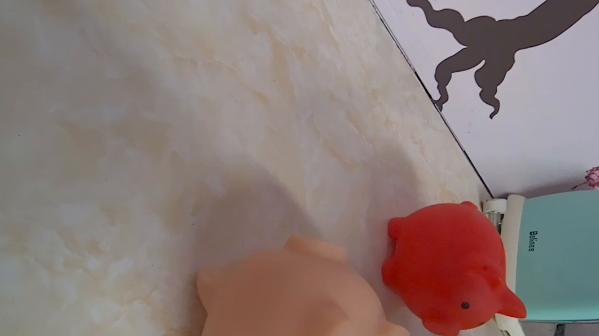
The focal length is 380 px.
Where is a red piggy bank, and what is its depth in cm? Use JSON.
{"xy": [443, 270], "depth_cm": 33.3}
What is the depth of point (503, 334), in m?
0.607
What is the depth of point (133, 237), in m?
0.213
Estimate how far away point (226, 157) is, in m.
0.268
